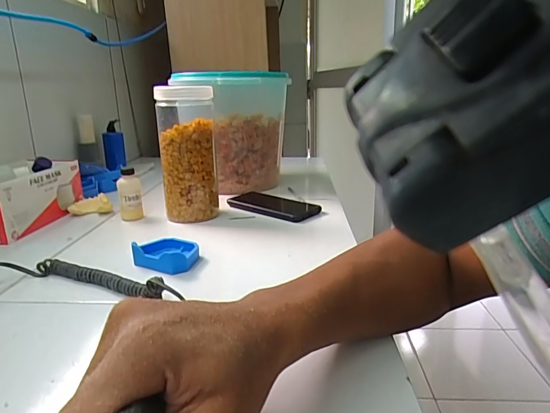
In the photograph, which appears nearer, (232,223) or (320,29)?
(232,223)

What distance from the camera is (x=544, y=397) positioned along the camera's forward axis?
1.317 m

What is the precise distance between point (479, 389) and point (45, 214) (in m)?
1.416

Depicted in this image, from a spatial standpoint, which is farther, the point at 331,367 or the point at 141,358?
the point at 331,367

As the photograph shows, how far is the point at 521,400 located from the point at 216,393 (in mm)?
1523

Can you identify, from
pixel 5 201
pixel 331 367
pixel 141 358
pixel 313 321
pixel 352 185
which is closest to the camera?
pixel 141 358

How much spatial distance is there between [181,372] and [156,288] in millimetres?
194

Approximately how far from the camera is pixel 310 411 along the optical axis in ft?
0.885

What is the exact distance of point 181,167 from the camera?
61.7cm

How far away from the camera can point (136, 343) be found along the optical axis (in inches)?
7.02

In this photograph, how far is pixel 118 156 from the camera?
1059 mm

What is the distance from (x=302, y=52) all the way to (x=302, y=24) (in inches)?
8.04

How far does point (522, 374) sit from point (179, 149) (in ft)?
4.621

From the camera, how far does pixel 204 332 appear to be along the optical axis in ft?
0.658

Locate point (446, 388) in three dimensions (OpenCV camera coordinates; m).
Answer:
(0.584, 0.618, 1.361)

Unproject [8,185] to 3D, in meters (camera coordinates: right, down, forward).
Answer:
(-0.375, -0.029, 0.564)

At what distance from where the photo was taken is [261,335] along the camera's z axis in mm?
222

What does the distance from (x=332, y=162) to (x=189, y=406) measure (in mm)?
1643

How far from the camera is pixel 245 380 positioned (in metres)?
0.198

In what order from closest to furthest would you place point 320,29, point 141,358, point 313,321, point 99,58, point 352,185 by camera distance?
point 141,358 < point 313,321 < point 99,58 < point 352,185 < point 320,29

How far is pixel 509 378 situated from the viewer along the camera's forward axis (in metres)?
1.367

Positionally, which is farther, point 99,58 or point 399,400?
point 99,58

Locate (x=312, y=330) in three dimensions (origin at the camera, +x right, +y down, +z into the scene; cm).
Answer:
(2.3, 7.8, 25.3)
